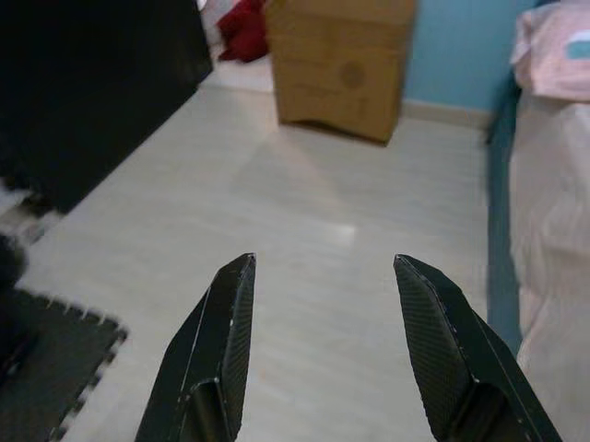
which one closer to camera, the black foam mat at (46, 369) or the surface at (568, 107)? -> That's the surface at (568, 107).
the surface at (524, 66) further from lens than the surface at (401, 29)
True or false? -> false
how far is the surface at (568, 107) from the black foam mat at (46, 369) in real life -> ~112.6 cm
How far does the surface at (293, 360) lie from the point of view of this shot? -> Close to 77.5 cm.
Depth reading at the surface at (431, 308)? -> About 8.5 cm.
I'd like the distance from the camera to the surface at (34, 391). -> 78.1 cm or so.
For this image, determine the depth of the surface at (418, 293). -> Looks like 9.2 cm.
